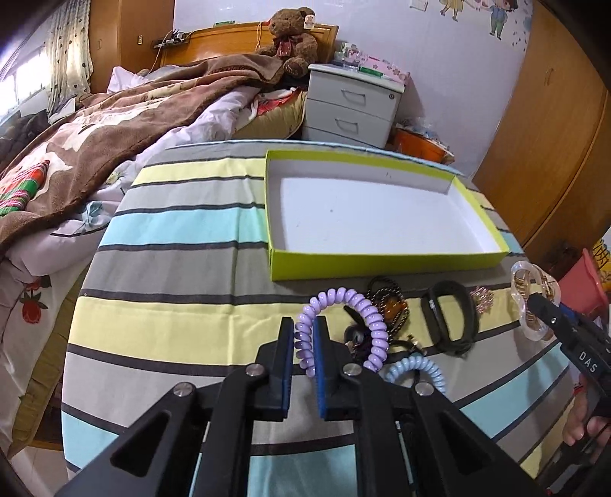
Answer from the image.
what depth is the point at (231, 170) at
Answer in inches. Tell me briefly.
The z-distance from the camera to the point at (231, 170) is 10.3 inches.

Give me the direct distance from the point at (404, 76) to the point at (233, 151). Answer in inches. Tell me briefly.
A string stretched from the point at (404, 76) to the point at (233, 151) would measure 43.7 inches.

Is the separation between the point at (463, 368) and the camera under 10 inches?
Yes.

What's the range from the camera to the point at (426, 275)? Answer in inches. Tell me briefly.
The camera sees the point at (426, 275) at a depth of 8.0 inches.

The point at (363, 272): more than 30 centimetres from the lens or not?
No.

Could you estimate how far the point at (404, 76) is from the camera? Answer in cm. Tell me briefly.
The z-distance from the camera to the point at (404, 76) is 80.8 centimetres.

